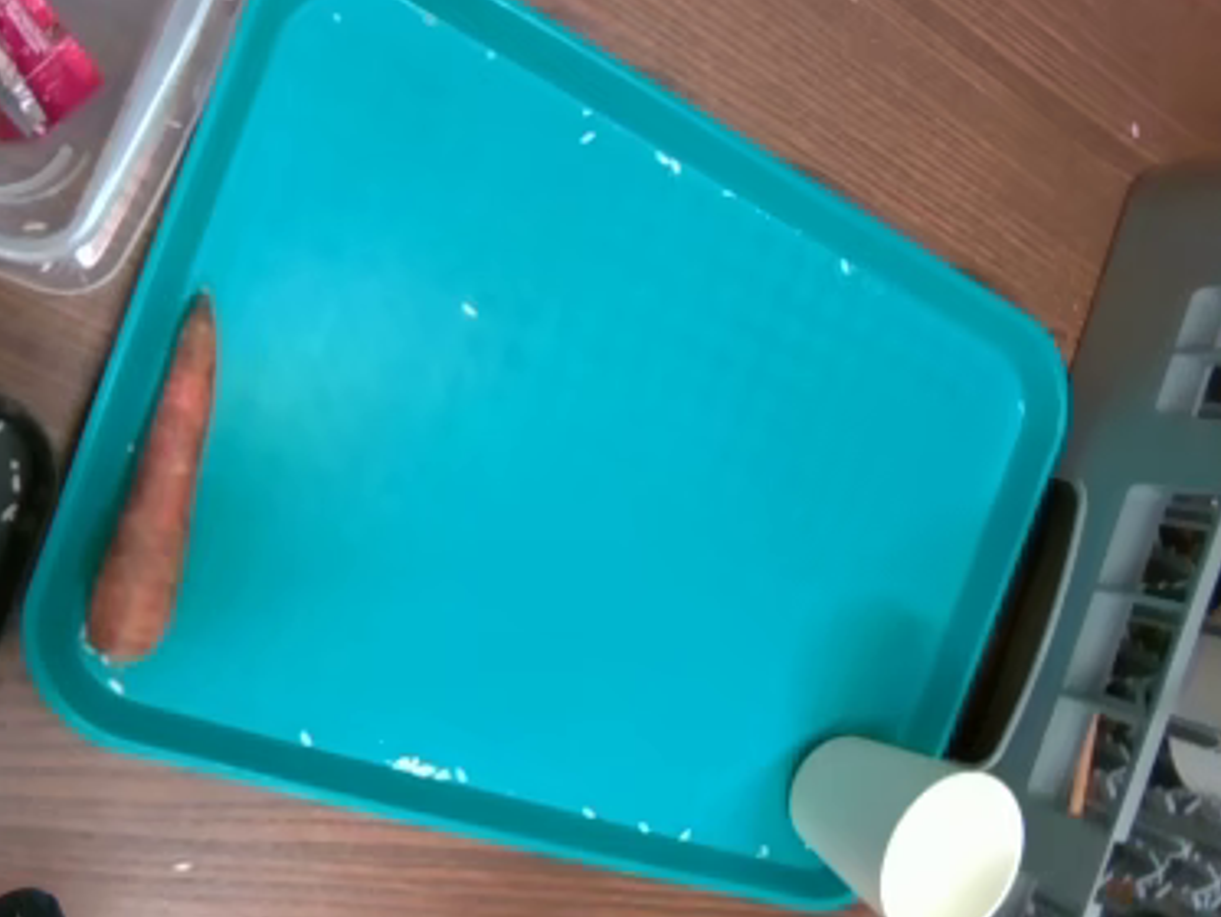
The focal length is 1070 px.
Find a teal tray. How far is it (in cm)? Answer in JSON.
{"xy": [636, 427], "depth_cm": 44.6}
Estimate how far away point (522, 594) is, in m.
0.44
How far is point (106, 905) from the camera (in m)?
0.40
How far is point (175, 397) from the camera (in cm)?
35.7
